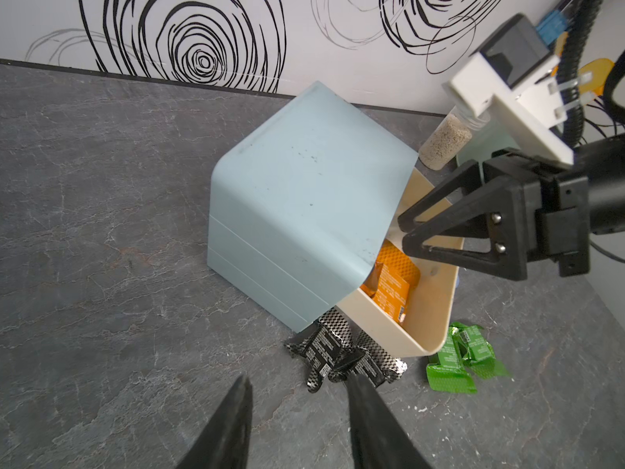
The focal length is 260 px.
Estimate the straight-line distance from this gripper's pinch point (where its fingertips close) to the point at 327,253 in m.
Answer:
0.099

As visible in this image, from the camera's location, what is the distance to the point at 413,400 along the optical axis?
0.326 metres

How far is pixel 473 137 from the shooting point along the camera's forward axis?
548 millimetres

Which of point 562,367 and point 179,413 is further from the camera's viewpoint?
point 562,367

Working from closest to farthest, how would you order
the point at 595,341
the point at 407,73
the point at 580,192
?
the point at 580,192 < the point at 595,341 < the point at 407,73

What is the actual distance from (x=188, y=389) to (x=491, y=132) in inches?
24.60

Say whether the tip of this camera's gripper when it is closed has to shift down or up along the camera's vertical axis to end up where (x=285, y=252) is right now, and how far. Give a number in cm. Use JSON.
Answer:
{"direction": "up", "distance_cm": 3.8}

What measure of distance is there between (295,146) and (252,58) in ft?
1.258

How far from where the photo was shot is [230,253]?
249 millimetres

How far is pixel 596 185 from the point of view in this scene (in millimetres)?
172

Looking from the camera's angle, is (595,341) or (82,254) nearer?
(82,254)

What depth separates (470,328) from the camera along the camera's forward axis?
0.390 metres

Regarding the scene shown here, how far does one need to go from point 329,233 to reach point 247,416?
0.397ft

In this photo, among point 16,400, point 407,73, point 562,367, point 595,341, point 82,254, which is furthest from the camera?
point 407,73

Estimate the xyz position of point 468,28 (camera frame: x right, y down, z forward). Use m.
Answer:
(0.352, -0.438, 0.620)

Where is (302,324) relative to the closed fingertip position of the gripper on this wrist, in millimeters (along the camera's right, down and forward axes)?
(-7, 38, 183)

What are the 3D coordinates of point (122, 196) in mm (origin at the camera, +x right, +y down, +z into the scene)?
(-235, -44, 313)

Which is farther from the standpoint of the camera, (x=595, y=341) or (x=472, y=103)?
(x=595, y=341)

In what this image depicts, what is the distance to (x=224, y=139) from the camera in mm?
416

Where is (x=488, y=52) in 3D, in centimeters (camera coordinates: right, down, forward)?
(10.6, -10.3, 16.6)

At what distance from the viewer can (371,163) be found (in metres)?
0.240

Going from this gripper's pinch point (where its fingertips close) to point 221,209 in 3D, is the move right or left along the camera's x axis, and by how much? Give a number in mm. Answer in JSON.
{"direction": "left", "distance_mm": 68}

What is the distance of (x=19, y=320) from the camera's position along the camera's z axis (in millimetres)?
225

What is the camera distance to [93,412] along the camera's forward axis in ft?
0.709

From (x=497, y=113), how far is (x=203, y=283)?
0.306 m

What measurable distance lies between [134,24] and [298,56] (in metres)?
0.277

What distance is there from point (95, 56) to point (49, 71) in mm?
70
